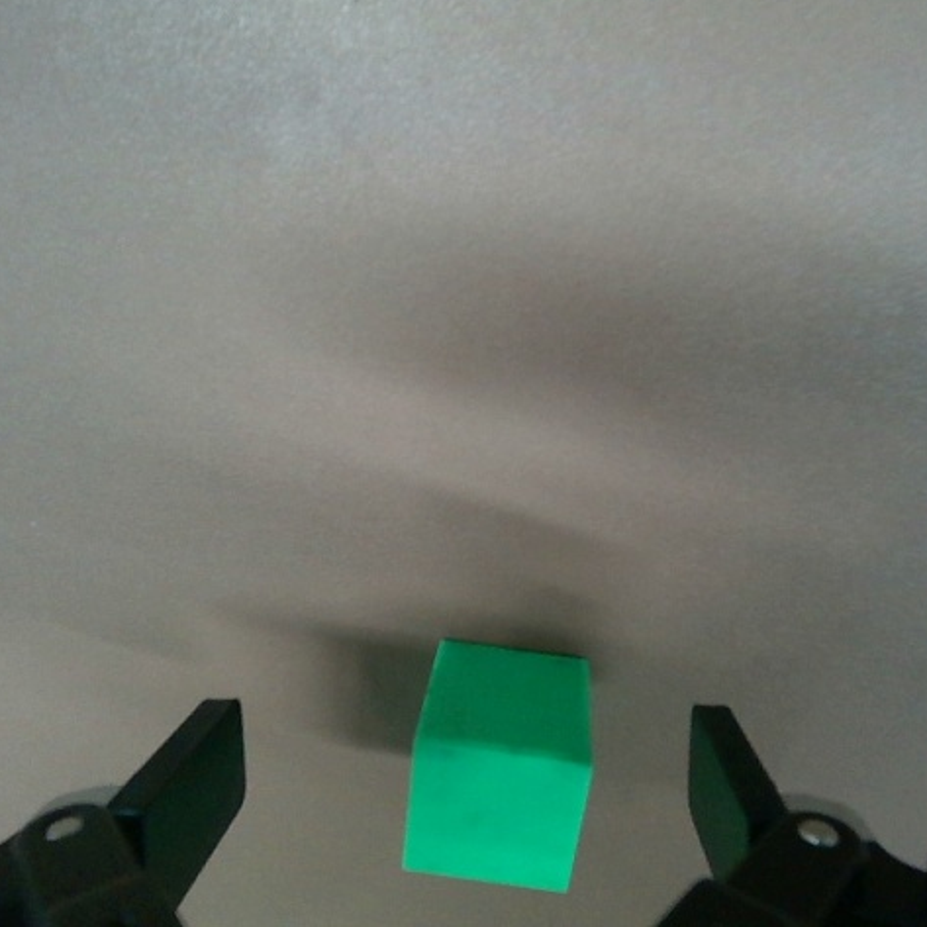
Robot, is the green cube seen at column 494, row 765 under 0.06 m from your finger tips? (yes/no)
yes
